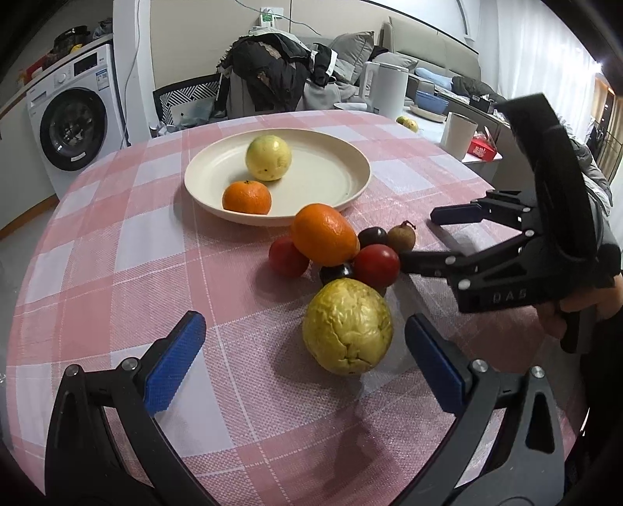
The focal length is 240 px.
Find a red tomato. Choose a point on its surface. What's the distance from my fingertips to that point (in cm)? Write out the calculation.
Where the fingertips would meet: pixel (304, 307), depth ~ 13.1 cm
Red tomato: pixel (286, 260), depth ~ 17.7 cm
Ahead = object depth - fingertip depth = 17.7 - 13.1 = 4.6 cm
Right of the fingertips ~ -1.3 cm
Down from the fingertips ~ -2.3 cm
Distance = sqrt(ahead**2 + right**2 + down**2) = sqrt(4.6**2 + (-1.3)**2 + (-2.3)**2) = 5.3 cm
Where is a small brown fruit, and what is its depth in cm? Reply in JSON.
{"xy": [401, 238], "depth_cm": 19.8}
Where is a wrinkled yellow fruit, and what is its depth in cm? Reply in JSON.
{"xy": [347, 322], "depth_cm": 11.3}
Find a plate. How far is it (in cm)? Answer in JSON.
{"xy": [329, 173], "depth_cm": 30.1}
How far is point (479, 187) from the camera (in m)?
0.33
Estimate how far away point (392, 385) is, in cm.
13.1
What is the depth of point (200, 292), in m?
0.18
